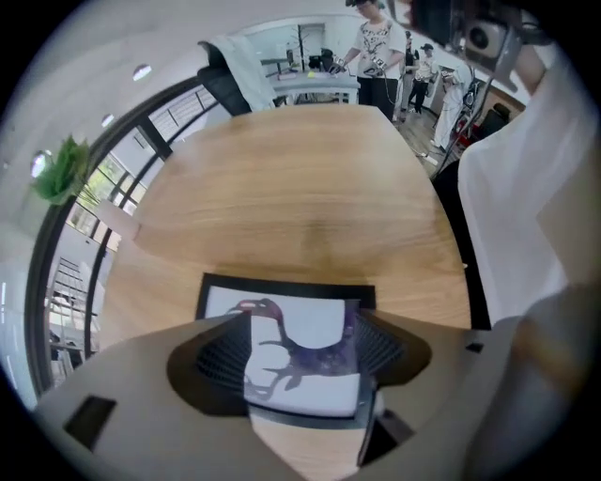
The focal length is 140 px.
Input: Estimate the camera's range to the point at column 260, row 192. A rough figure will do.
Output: The camera is 22 cm from the point at column 260, row 192.
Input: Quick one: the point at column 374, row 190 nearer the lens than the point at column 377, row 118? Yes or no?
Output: yes
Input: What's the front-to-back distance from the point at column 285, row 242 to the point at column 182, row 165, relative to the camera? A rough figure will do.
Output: Something like 15 cm.
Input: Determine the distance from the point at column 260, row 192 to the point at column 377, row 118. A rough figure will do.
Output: It's about 40 cm.
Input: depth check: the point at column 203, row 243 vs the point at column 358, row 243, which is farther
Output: The point at column 203, row 243 is further away.
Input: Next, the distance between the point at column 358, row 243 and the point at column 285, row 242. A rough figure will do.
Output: About 9 cm apart.
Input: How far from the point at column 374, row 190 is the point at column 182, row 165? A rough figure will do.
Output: It comes to 51 cm.
